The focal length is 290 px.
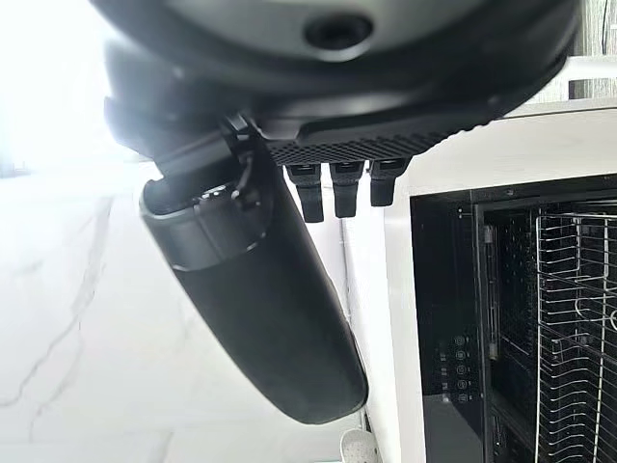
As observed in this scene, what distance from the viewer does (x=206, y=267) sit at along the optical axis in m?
0.064

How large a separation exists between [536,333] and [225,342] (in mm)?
549

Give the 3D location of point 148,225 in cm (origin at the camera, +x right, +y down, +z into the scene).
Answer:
(-3.4, -0.3, 6.2)

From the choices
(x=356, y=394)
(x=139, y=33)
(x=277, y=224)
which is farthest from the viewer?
(x=356, y=394)

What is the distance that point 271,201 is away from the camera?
0.065m

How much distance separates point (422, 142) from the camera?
0.072 metres

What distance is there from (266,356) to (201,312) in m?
0.022

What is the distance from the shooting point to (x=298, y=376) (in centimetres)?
8.5

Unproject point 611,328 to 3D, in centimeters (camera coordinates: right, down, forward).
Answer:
(46.8, 13.5, 44.0)

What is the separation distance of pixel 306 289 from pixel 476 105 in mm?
54

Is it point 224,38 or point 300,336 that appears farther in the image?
point 300,336

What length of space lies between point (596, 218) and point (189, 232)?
53.1 cm

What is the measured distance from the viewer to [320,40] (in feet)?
0.142

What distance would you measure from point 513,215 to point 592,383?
1.000 ft

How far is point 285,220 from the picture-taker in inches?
2.72

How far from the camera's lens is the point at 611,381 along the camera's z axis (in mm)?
450

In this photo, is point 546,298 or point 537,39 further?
point 546,298

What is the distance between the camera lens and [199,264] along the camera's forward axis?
2.53 inches

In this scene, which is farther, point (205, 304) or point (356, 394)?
point (356, 394)

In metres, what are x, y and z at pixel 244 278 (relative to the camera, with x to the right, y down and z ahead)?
(-0.015, 0.009, 0.067)

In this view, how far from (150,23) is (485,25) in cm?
4.9

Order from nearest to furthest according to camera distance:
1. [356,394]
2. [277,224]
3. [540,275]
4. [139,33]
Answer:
[139,33], [277,224], [356,394], [540,275]

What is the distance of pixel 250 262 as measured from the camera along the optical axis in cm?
6.5
